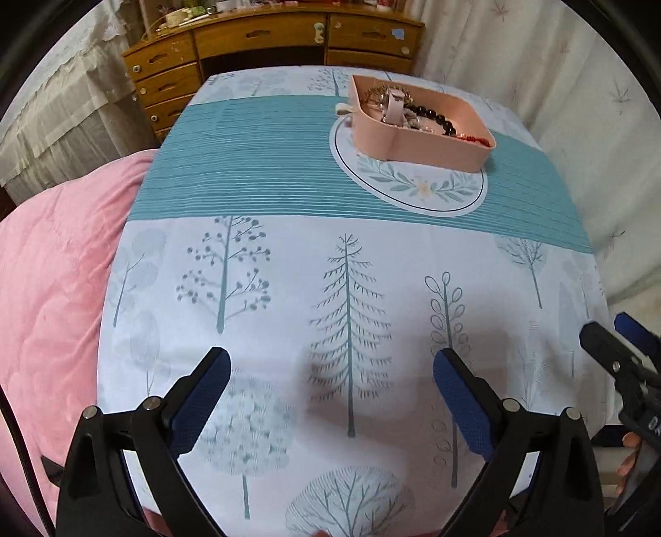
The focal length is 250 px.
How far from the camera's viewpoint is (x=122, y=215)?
1.221 feet

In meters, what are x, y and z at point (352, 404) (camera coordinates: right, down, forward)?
(0.017, 0.091, 0.169)

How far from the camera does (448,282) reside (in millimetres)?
207

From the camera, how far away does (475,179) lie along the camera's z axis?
260mm

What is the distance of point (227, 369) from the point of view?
0.343 feet

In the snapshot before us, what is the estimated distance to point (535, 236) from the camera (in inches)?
9.38

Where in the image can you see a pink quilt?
[50, 289]

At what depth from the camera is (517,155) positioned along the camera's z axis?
0.984ft

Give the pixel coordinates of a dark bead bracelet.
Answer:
(434, 116)

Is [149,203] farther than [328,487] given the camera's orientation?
Yes

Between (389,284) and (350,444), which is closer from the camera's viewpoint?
(350,444)

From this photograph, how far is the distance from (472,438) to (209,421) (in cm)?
17.6

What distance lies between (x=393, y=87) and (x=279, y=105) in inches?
6.31

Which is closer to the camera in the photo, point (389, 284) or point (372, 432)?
point (372, 432)

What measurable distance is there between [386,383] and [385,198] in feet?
0.553

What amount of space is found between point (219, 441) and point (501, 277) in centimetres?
29.1

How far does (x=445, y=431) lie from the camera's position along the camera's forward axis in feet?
0.532

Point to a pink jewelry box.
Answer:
(430, 143)

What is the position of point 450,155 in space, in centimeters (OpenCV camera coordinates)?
(13.7, -14.2, 23.9)

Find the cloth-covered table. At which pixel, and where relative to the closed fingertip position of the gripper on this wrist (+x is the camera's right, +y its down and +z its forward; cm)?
(289,256), offset (-3.2, -5.4, 7.6)

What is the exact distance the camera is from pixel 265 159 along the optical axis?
0.247 m
